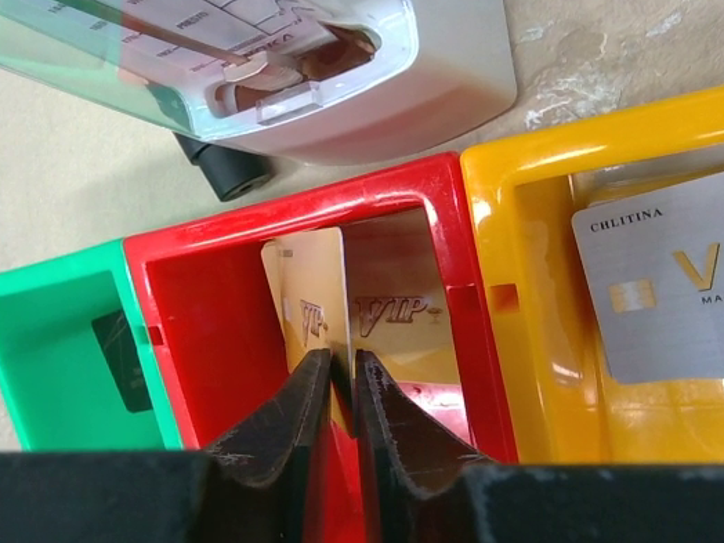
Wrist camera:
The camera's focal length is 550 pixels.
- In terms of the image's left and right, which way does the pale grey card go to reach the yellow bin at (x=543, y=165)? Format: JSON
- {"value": "left"}
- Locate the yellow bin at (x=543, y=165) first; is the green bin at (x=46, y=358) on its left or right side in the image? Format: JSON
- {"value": "left"}
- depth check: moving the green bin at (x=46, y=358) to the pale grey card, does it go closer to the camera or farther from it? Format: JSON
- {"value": "closer"}
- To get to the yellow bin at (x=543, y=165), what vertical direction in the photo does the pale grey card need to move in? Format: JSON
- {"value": "up"}
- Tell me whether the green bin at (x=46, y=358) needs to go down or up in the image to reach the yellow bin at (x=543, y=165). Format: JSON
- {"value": "up"}
